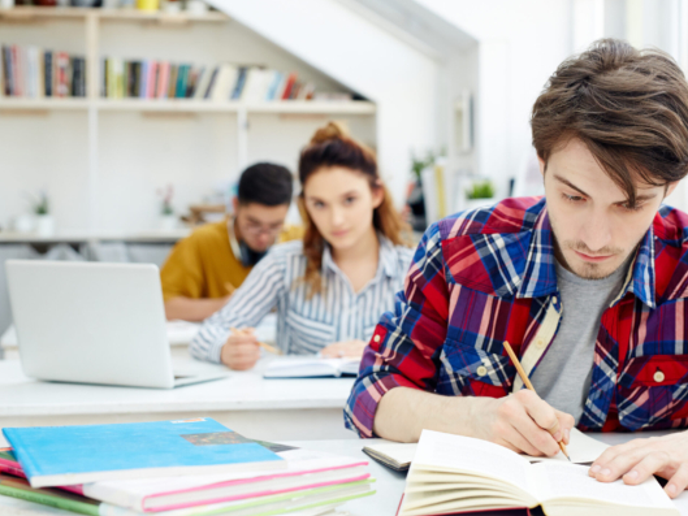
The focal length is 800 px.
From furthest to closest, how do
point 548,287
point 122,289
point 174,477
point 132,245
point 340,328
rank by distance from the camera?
point 132,245
point 340,328
point 122,289
point 548,287
point 174,477

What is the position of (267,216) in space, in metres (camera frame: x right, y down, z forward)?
(-0.29, -0.16, 3.01)

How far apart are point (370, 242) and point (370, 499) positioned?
1436mm

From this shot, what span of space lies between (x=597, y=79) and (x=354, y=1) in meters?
3.67

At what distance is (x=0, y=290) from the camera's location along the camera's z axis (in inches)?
149

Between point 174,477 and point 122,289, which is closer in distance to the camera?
point 174,477

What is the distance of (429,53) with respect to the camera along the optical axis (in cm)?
477

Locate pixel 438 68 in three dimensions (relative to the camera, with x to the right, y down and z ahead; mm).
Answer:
(574, -1147, 4862)

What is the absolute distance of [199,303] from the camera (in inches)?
119

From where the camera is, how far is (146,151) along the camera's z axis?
16.8 feet

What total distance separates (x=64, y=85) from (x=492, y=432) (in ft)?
14.4

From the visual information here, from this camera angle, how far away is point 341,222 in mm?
2161

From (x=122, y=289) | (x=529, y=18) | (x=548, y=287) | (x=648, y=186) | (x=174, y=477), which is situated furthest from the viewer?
(x=529, y=18)

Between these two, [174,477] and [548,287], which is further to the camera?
[548,287]

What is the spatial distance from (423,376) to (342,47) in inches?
146

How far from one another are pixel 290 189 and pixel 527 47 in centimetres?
117

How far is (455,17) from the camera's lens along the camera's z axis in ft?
10.9

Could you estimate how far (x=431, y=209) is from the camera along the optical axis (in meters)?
3.98

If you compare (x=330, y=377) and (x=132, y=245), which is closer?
(x=330, y=377)

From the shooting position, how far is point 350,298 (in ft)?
7.31

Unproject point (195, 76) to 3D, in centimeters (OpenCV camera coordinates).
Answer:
(-89, -110, 489)

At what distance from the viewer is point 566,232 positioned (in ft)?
3.71

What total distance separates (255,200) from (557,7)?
1.50 m
